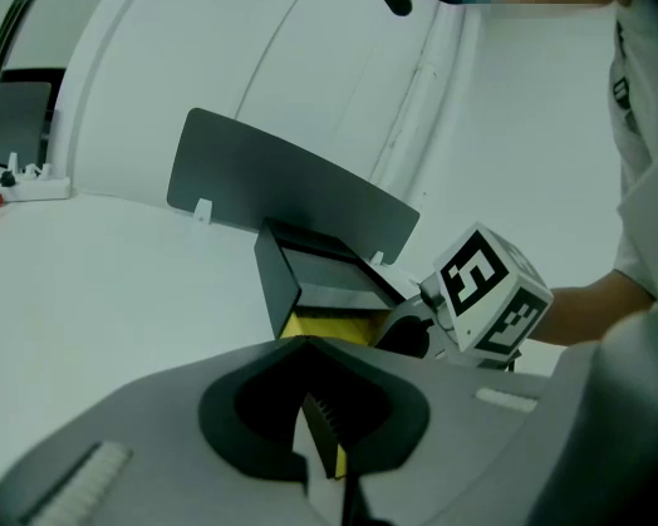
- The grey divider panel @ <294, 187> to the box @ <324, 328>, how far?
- Roughly 35.2 cm
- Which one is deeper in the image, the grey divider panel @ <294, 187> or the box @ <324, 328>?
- The grey divider panel
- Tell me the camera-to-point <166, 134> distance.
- Roughly 32.7 cm
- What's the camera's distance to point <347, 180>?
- Roughly 50.6 cm
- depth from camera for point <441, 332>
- Roughly 16.6 cm
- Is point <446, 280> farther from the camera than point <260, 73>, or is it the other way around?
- Point <260, 73>
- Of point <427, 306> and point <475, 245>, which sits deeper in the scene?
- Point <427, 306>
